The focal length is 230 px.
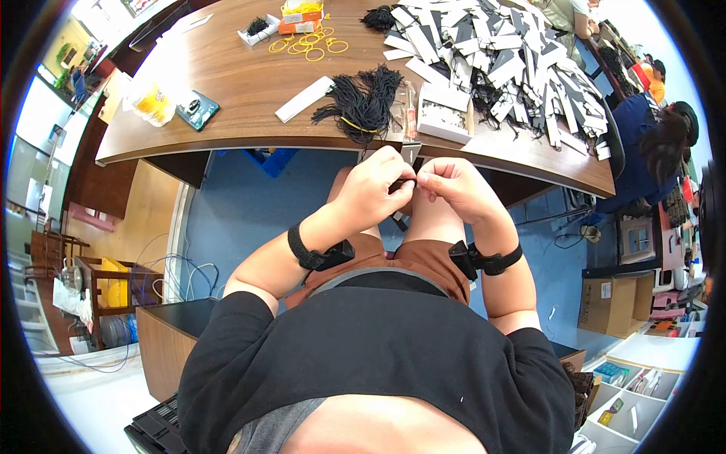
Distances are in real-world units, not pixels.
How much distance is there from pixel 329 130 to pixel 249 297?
0.297 m

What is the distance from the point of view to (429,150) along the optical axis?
388 millimetres

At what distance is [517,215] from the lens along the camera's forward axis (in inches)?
42.93

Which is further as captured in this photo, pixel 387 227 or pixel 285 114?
pixel 387 227

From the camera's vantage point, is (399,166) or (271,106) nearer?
(399,166)

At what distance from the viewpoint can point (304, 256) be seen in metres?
0.308

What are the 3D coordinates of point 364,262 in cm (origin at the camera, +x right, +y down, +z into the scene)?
(0.5, 9.6, 52.3)

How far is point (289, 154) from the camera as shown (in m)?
1.101

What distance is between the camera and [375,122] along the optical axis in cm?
36.9

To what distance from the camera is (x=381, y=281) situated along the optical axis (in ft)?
1.423

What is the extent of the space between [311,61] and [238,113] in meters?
0.195

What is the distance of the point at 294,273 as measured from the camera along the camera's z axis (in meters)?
0.319

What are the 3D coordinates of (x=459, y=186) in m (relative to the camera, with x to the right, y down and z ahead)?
(0.121, -0.041, 0.272)

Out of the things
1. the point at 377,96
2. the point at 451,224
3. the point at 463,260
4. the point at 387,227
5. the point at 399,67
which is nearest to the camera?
the point at 463,260

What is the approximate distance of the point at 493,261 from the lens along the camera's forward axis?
0.297 meters

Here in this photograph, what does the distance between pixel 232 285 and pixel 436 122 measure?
439mm

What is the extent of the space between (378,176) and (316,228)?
0.343ft

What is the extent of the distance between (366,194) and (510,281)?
25.5 cm

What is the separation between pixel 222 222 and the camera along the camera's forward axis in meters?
1.108

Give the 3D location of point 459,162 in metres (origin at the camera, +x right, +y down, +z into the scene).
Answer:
(0.127, -0.075, 0.282)

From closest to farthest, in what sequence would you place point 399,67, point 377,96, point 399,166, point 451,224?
point 399,166, point 377,96, point 399,67, point 451,224

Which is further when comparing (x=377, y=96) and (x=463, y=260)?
(x=377, y=96)

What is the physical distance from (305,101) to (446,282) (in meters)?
0.466
